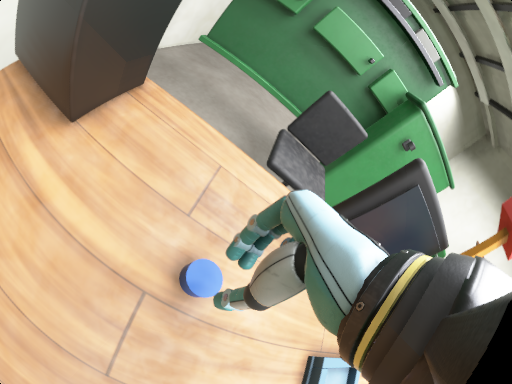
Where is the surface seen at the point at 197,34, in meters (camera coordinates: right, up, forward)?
(-0.928, 2.499, 2.231)

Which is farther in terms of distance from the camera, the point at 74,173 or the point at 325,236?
the point at 74,173

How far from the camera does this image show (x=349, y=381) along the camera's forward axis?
0.236 metres

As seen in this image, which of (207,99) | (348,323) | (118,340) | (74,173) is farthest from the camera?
(207,99)

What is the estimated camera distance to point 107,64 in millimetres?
170

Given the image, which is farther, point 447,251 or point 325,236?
point 447,251

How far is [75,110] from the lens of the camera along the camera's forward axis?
170 millimetres

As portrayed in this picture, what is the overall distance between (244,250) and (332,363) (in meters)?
0.295

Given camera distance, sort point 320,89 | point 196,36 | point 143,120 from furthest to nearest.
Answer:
1. point 196,36
2. point 320,89
3. point 143,120

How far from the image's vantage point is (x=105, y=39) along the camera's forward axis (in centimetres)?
13.1

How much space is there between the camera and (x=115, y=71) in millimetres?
198

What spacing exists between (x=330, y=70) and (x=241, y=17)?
3.513 feet

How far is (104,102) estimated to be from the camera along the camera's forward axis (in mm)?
227

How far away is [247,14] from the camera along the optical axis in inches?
53.11

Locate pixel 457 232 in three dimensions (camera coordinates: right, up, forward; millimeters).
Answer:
(4313, -867, 2412)

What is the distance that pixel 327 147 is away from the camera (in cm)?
135.7

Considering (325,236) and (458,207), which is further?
(458,207)

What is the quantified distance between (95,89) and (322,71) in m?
1.999

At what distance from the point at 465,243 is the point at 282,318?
470.1 centimetres

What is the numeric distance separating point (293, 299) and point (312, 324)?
2.89 inches

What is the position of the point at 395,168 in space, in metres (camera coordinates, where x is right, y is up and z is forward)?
(1.378, 0.232, 1.543)

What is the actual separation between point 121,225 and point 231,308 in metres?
0.162

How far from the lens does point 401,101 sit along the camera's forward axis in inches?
55.63
